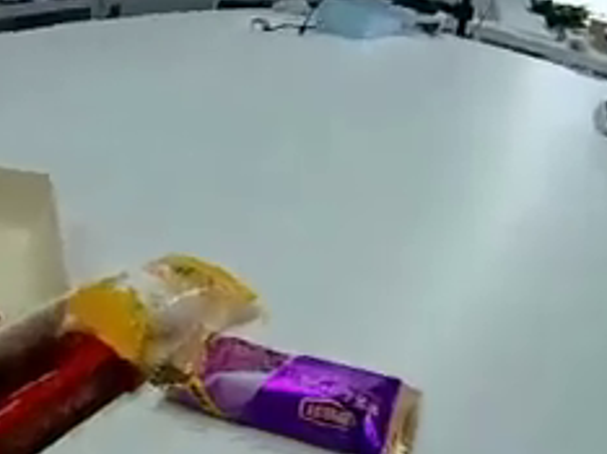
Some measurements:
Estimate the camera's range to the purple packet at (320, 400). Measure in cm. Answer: 17.1 centimetres.
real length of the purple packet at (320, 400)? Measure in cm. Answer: Around 7.6 centimetres long.
